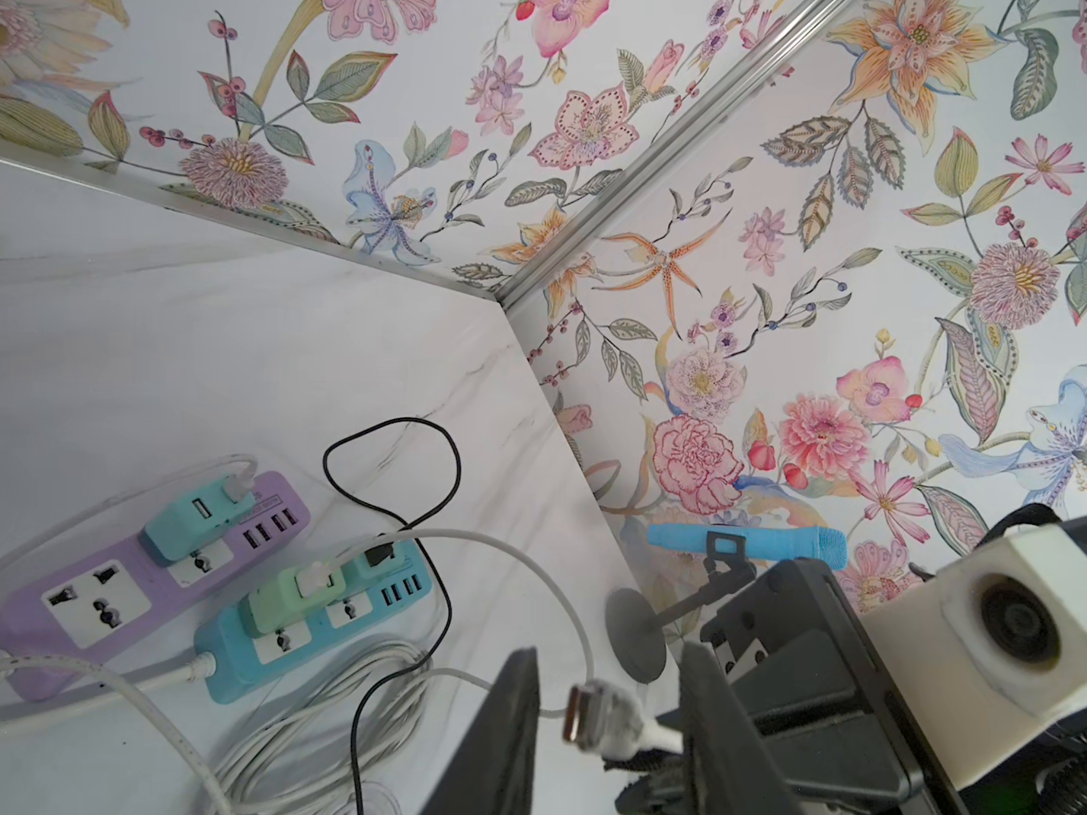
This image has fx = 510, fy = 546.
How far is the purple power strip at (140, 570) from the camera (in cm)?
27.7
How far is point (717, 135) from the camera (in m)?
0.816
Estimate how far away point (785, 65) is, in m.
0.773
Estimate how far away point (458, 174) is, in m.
0.678
